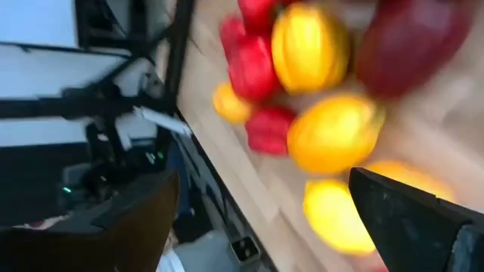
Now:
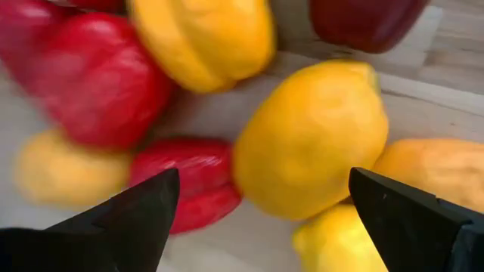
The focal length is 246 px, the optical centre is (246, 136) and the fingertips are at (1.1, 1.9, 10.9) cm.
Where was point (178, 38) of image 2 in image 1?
[282, 59]
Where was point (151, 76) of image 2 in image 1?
[271, 72]
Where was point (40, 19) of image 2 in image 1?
[243, 32]
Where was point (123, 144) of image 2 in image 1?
[253, 99]
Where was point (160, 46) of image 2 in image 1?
[275, 61]
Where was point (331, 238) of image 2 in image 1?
[318, 191]
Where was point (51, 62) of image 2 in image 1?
[240, 53]
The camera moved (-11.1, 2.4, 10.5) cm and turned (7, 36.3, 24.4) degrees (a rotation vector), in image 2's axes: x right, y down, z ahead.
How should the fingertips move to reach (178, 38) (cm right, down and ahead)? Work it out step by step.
Same point in image 1: (282, 59)
Lens distortion: small
With the camera's turn undone = (282, 59) rotated by (-7, -36.3, -24.4) degrees = (86, 109)
Disparity in x = 86 - 178 = -92 px
Pixels from centre = 86 - 246 = -160 px
Depth = (focal length * move right - pixels from centre * move ahead) / disparity = (246 * (-11.1) - (-160) * 10.5) / (-92) = (-2730.6 - (-1680)) / (-92) = -1050.6 / (-92) = 11.4 cm
Right of the camera = (x - centre x) * depth / focal length = (178 - 246) * 11.4 / 246 = -3.2 cm
Down from the camera = (y - centre y) * depth / focal length = (38 - 136) * 11.4 / 246 = -4.5 cm
From the fingertips = (right, down, depth) - fingertips = (-3.2, -4.5, 11.4) - (1.1, 1.9, 10.9) = (-4.3, -6.4, 0.5) cm
Between the fingers? no
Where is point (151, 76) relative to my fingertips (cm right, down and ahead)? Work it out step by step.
Same point in image 1: (271, 72)
Lens distortion: small
With the camera's turn undone = (271, 72) rotated by (-7, -36.3, -24.4) degrees = (79, 127)
Disparity in x = 79 - 151 = -72 px
Pixels from centre = 79 - 246 = -167 px
Depth = (focal length * move right - pixels from centre * move ahead) / disparity = (246 * (-11.1) - (-167) * 10.5) / (-72) = (-2730.6 - (-1753.5)) / (-72) = -977.1 / (-72) = 13.6 cm
Right of the camera = (x - centre x) * depth / focal length = (151 - 246) * 13.6 / 246 = -5.3 cm
Down from the camera = (y - centre y) * depth / focal length = (76 - 136) * 13.6 / 246 = -3.3 cm
From the fingertips = (right, down, depth) - fingertips = (-5.3, -3.3, 13.6) - (1.1, 1.9, 10.9) = (-6.4, -5.2, 2.7) cm
Between the fingers? no
